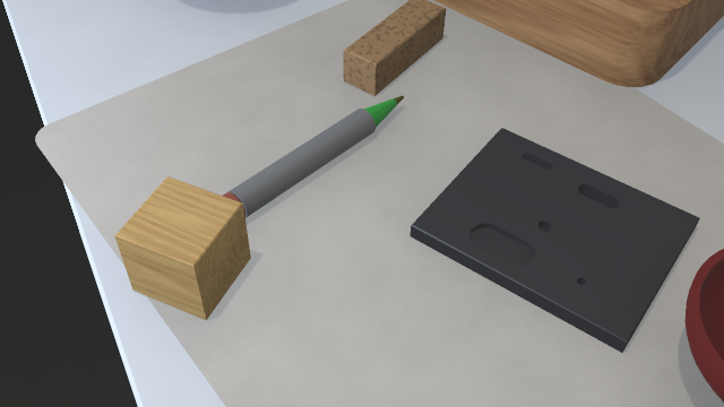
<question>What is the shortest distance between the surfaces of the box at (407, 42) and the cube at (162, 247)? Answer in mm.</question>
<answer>134 millimeters</answer>
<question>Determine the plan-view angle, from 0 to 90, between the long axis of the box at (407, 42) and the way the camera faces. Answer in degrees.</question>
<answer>36°</answer>
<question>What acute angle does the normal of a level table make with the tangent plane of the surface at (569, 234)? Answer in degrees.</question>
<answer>90°</answer>
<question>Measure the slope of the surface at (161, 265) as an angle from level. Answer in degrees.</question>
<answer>90°</answer>
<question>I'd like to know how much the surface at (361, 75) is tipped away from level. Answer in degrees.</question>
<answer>90°</answer>
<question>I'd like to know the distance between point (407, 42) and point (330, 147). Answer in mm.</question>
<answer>92 millimeters</answer>
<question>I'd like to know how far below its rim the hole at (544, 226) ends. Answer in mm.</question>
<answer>4 millimeters</answer>
